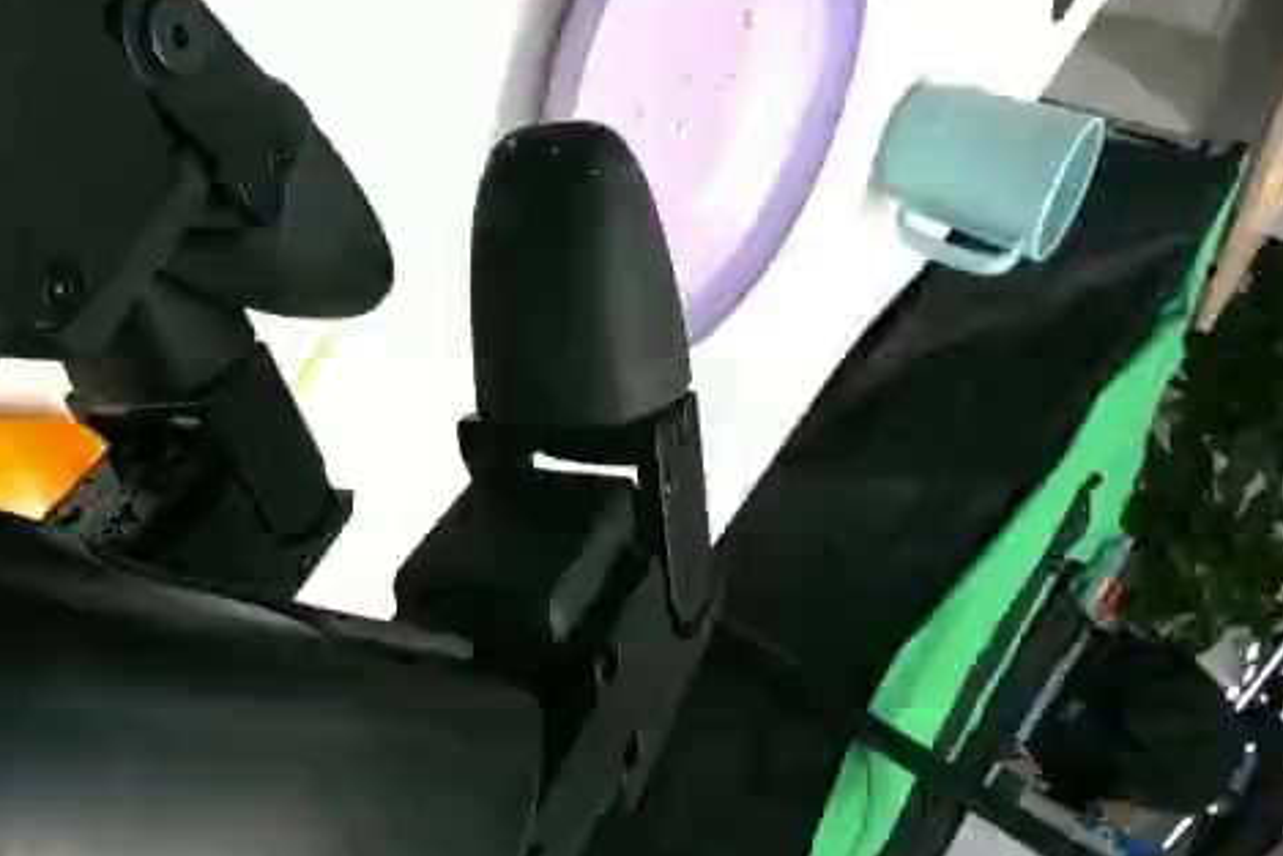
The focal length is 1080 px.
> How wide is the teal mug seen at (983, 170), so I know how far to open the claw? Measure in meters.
0.116 m.
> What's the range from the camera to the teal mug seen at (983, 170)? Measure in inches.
21.4 in.
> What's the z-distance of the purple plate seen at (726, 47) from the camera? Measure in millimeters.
400 mm.
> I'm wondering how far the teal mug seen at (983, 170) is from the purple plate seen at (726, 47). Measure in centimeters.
21.0 cm.
